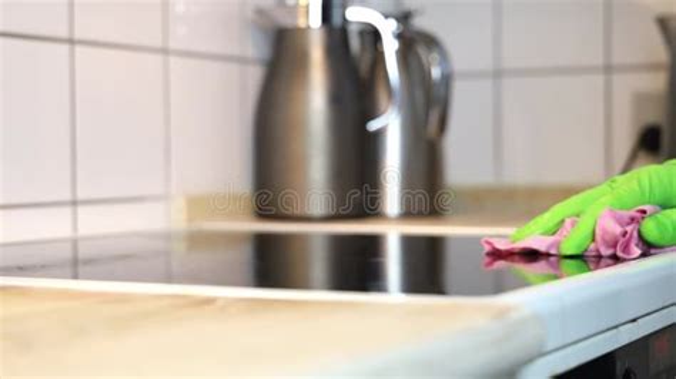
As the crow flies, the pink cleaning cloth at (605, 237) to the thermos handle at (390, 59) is 0.5 m.
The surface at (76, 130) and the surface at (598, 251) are 0.6 m apart.
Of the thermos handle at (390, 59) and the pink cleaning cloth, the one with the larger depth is the thermos handle.
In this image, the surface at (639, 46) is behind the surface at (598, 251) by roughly 0.6 m.
